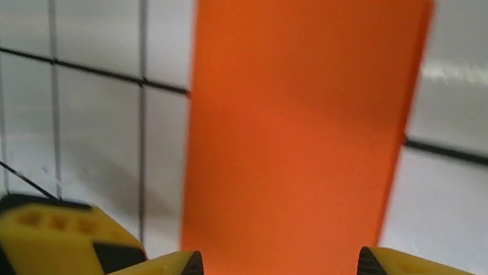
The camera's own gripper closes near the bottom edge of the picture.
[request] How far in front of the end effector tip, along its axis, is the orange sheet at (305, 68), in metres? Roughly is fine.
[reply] Looks like 0.07 metres.
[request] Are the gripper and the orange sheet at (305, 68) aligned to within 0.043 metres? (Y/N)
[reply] Y
